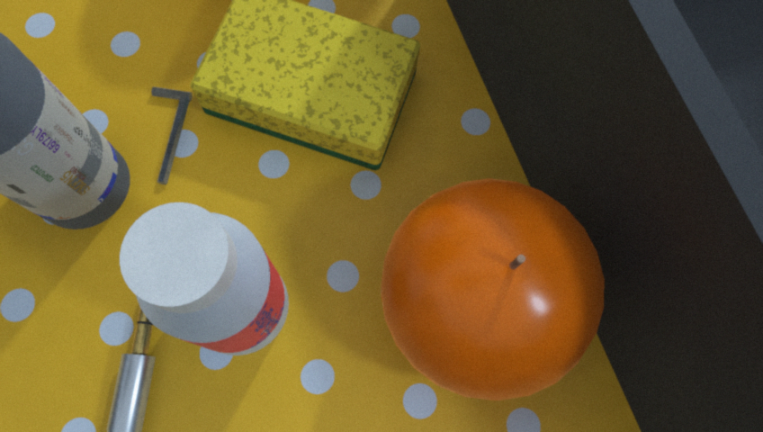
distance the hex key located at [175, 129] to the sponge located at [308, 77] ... 6.8 cm
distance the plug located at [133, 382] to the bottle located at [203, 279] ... 9.7 cm
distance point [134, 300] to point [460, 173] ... 15.5 cm
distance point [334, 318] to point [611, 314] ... 11.4 cm
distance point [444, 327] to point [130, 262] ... 9.6 cm
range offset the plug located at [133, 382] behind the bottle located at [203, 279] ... 7.0 cm
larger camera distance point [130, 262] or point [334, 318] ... Point [334, 318]
